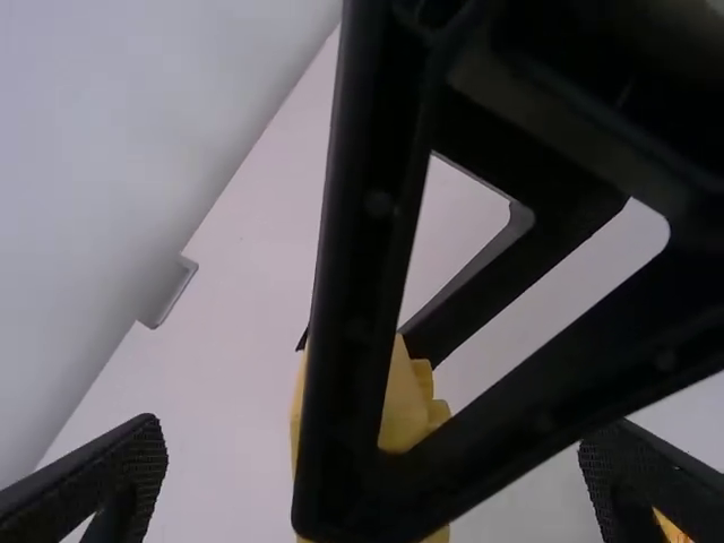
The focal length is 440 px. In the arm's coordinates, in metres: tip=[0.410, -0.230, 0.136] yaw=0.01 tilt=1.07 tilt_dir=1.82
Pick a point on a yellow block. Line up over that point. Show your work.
Yellow block: pixel (411, 413)
Spot straight below the gripper: (500, 501)
Error right in the image ≈ 0.018 m (measured parallel to the ground, though from here the point appears left of the landing spot)
Error up in the image ≈ -0.004 m
Image right, in the arm's axes = (cos(yaw), sin(yaw)) = (cos(0.01), sin(0.01)) = (1.000, 0.010)
Image up, in the arm's axes = (-sin(yaw), cos(yaw)) = (-0.010, 1.000)
Move = error right * image right + error up * image up = 0.018 * (1.000, 0.010) + (-0.004) * (-0.010, 1.000) = (0.018, -0.004) m
Goal = tip + move = (0.410, -0.230) + (0.018, -0.004) = (0.428, -0.234) m
Length of the move = sqrt(0.018^2 + (-0.004)^2) = 0.018 m
Lined up to begin with (within 0.02 m)? 0.018 < 0.02, so yes
